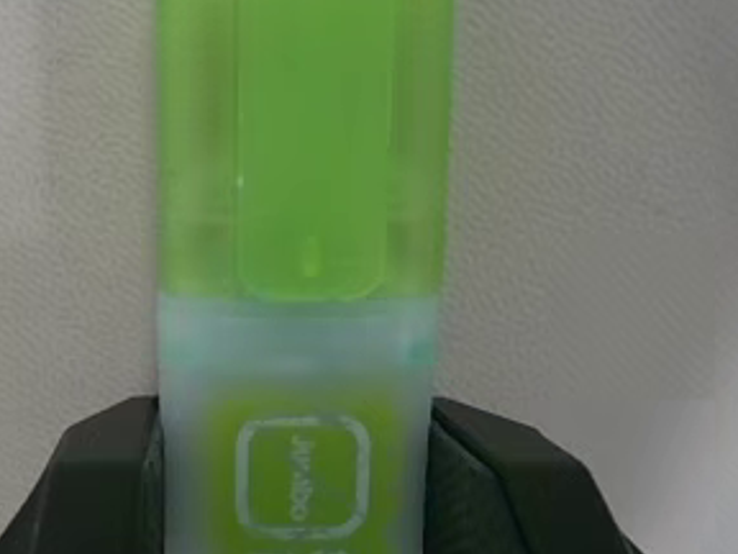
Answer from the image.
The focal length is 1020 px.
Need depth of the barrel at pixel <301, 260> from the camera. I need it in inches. 3.4
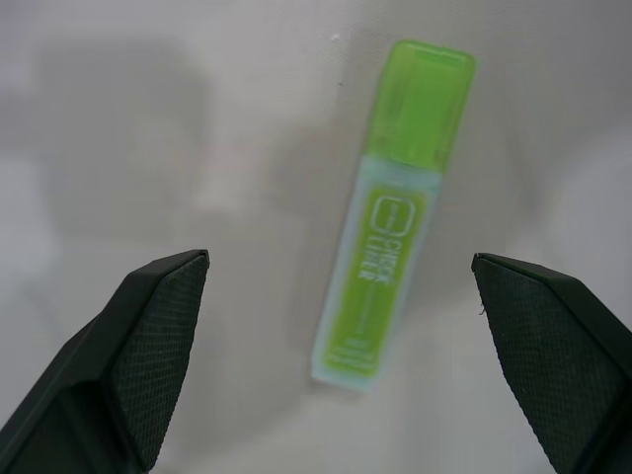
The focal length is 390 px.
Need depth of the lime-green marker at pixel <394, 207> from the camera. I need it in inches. 4.7
